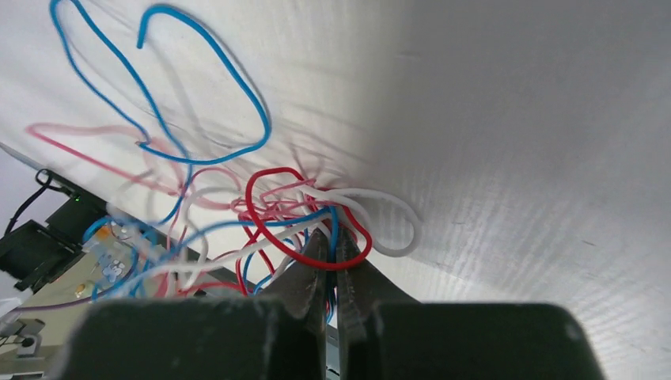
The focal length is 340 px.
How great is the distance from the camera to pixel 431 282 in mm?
147

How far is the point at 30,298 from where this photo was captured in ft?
1.613

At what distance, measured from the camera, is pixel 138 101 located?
0.157 meters

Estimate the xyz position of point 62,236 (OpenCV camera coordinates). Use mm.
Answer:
(-422, 71, 525)

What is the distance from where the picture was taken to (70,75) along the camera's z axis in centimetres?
17.2

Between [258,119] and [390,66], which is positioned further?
[258,119]

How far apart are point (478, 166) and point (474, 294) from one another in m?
0.076

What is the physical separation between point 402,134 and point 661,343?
10.2cm

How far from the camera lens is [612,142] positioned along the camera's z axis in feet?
0.200

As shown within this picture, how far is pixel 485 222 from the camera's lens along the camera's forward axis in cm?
9.7

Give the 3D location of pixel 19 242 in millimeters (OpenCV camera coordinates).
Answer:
(-453, 76, 488)

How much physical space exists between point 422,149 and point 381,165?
16 mm

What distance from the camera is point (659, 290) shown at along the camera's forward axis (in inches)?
3.30

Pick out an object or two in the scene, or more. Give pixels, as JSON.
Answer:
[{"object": "blue wire", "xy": [334, 226]}]

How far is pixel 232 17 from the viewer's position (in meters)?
0.083

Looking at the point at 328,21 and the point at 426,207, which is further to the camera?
the point at 426,207

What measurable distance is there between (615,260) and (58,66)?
0.240m

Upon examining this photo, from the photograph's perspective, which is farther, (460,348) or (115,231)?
(115,231)
